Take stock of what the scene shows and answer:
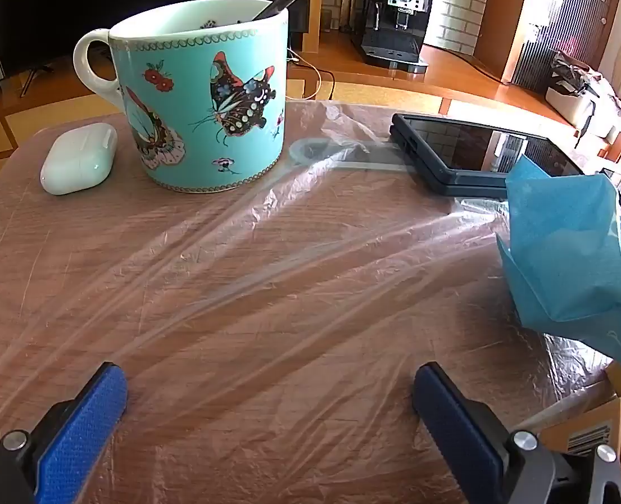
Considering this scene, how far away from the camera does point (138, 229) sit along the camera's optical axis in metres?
0.143

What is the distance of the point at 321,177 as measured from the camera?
174 mm

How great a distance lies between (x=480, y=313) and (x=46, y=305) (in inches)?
7.28

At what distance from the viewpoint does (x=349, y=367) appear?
0.114 meters

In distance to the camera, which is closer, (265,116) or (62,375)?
(62,375)

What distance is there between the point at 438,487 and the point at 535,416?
0.053 meters

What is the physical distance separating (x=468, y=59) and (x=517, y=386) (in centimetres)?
167.8

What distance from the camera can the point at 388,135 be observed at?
0.209m

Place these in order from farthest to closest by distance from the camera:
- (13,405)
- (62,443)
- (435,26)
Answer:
1. (435,26)
2. (13,405)
3. (62,443)

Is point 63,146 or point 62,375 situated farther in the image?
point 63,146

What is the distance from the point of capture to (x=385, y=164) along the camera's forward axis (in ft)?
0.617

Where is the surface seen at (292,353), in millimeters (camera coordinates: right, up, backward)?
(-6, -35, -116)

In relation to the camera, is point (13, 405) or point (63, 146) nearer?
point (13, 405)

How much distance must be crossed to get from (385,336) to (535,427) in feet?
0.251

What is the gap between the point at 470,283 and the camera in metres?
0.143

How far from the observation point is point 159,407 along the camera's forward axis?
97mm

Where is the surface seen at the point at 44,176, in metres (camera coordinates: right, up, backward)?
(-0.143, 0.045, -0.144)

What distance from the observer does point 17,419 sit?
0.081 meters

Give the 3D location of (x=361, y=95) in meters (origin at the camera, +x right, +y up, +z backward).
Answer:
(0.170, 0.496, -1.013)

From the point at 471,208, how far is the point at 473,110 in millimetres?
1124

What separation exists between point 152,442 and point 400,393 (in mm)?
85

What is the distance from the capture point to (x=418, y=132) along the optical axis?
0.190 m

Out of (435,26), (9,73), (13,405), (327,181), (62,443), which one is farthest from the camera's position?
(435,26)
